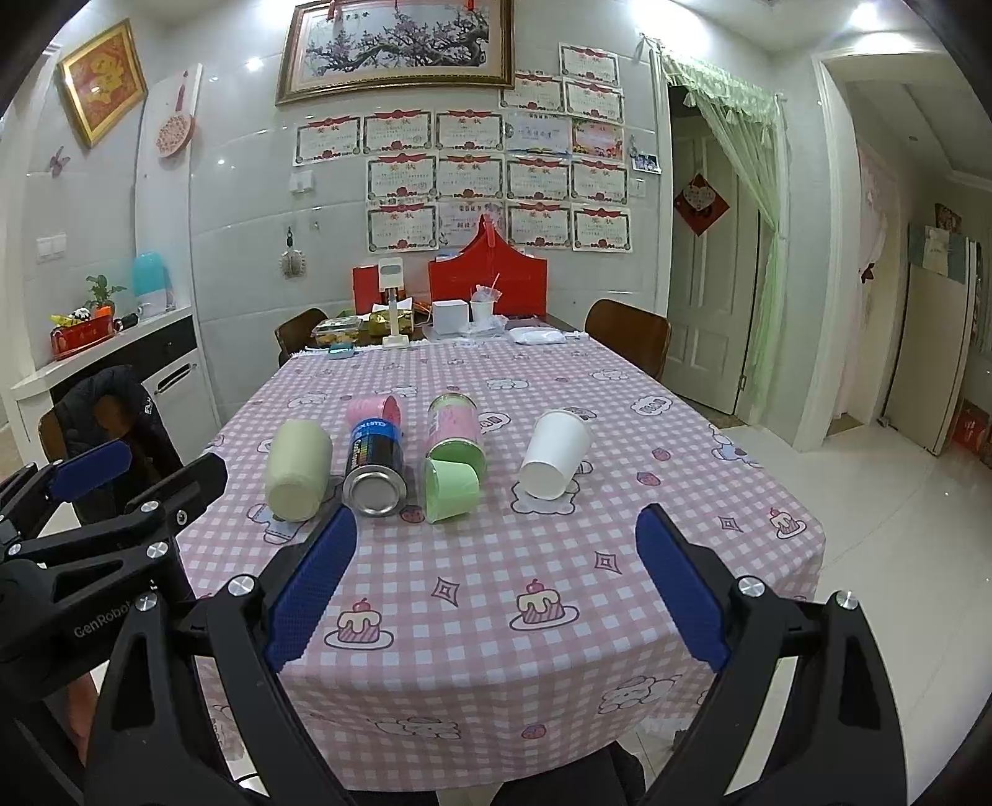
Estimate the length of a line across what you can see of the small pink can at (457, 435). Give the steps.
True size: about 5.9 cm
Opposite edges: (428, 433), (481, 437)
Size in pixels = sqrt((481 - 428)^2 + (437 - 433)^2) = 53 px
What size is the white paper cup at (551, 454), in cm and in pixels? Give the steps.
True size: about 10.5 cm
Opposite edges: (529, 494), (574, 414)
Size in pixels = sqrt((574 - 529)^2 + (494 - 414)^2) = 92 px
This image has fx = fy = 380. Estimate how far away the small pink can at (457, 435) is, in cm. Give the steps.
Depth = focal length * true size / size in pixels = 380 * 5.9 / 53 = 42.3 cm
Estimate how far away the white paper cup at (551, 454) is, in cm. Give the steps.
Depth = focal length * true size / size in pixels = 380 * 10.5 / 92 = 43.4 cm
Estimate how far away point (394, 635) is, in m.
0.242
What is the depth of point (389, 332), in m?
1.073
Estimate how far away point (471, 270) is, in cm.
124.6
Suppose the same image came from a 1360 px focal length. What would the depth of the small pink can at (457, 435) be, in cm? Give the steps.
Depth = focal length * true size / size in pixels = 1360 * 5.9 / 53 = 151.4 cm
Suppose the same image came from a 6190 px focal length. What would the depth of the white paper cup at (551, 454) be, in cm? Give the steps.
Depth = focal length * true size / size in pixels = 6190 * 10.5 / 92 = 706.5 cm
